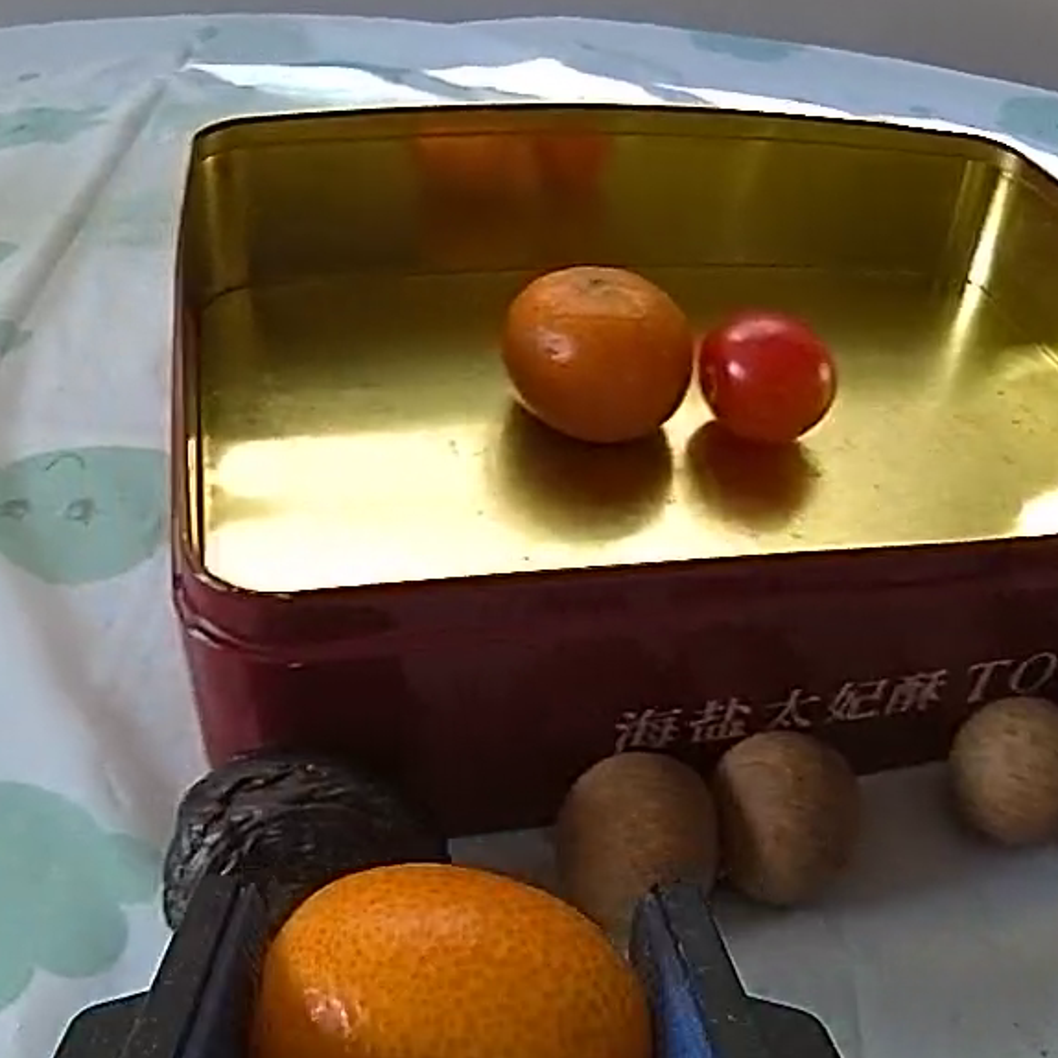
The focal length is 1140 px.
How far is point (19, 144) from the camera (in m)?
0.374
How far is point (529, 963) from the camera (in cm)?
10.0
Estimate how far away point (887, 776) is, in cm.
18.2
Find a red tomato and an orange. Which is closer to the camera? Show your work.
Red tomato: at (769, 375), depth: about 23.4 cm
Orange: at (452, 1040), depth: about 9.6 cm
Comparison: 9.6 < 23.4
Closer to the camera: orange
